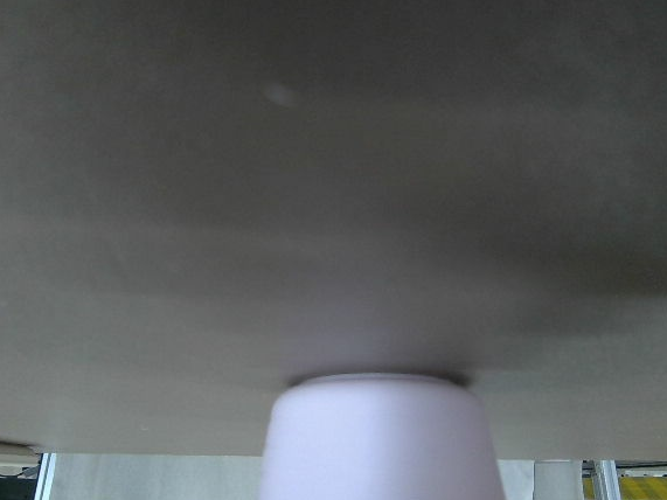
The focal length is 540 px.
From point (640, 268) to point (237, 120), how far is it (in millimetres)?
55

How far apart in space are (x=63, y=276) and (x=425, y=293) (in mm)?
50

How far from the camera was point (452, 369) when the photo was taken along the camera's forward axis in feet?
0.423

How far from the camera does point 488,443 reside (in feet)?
0.430

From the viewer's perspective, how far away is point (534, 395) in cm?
16.5

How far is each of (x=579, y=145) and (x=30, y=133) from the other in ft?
0.144

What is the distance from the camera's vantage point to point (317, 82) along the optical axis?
0.037 metres

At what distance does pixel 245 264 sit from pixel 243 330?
3.2 centimetres

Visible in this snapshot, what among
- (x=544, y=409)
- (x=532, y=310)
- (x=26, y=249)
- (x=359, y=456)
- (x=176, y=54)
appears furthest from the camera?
(x=544, y=409)

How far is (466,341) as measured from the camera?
10.4 cm

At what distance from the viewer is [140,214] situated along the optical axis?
0.056 m

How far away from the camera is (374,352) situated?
0.363 feet

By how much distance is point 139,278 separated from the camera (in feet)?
0.240

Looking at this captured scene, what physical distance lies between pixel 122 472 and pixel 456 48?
1198mm

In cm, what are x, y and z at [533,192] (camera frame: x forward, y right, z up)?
(5.1, 1.9, 0.5)

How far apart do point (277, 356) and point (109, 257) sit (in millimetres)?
57

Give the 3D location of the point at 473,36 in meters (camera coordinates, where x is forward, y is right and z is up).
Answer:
(0.033, 0.009, 0.013)

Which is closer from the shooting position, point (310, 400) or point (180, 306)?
point (180, 306)

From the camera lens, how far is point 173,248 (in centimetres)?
6.4

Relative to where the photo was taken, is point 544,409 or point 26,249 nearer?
point 26,249

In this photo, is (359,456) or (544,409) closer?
(359,456)

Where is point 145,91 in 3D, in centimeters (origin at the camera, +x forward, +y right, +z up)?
(3.8, -1.3, 1.1)

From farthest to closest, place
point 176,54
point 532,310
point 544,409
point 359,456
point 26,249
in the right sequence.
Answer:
1. point 544,409
2. point 359,456
3. point 532,310
4. point 26,249
5. point 176,54
